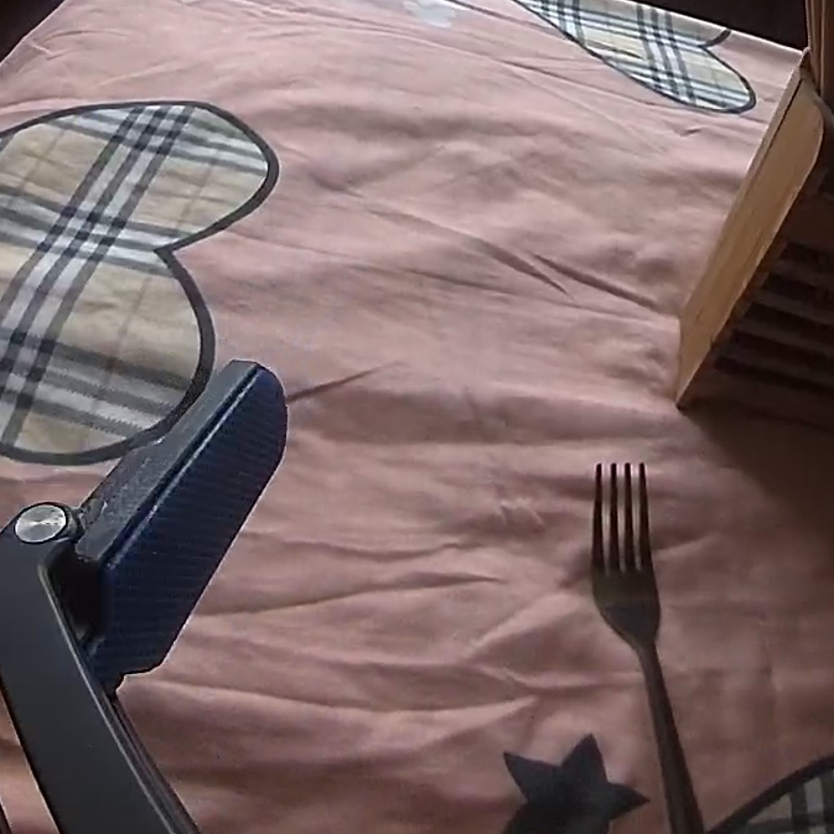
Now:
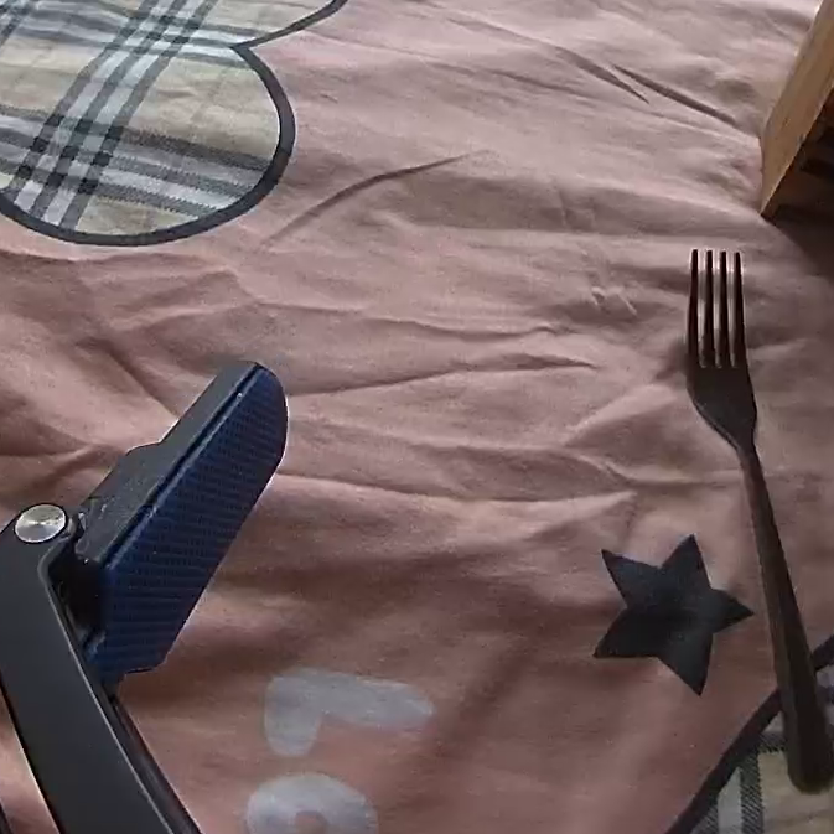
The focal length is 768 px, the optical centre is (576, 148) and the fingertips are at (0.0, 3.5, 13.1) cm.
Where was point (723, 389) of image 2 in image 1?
[626, 593]
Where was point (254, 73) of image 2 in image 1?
[176, 281]
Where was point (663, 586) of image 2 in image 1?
[562, 782]
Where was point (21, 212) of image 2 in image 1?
out of view
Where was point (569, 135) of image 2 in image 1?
[483, 337]
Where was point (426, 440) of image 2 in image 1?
[340, 657]
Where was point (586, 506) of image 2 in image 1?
[489, 713]
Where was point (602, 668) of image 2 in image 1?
out of view
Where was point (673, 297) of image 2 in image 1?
[579, 506]
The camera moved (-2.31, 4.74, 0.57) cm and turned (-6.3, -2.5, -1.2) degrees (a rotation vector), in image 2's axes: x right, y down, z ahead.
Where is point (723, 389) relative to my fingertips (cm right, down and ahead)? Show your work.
Match in image 1: (626, 593)
Lens distortion: too large to triangulate
Estimated depth ≈ 23.5 cm
Right of the camera ≈ 4.7 cm
Down from the camera ≈ 7.7 cm
Offset = (right, down, depth) - fingertips = (4.7, 7.7, 23.5) - (0.0, 3.5, 13.1) = (4.7, 4.2, 10.4) cm
If I closed now, would that point be between the fingertips? no
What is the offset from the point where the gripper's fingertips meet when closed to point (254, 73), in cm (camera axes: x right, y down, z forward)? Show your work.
Match in image 1: (176, 281)
Lens distortion: too large to triangulate
Estimated depth ≈ 27.2 cm
Right of the camera ≈ -12.2 cm
Down from the camera ≈ -2.9 cm
Offset = (right, down, depth) - fingertips = (-12.2, -2.9, 27.2) - (0.0, 3.5, 13.1) = (-12.2, -6.4, 14.1) cm
If I closed now, would that point be between the fingertips? no
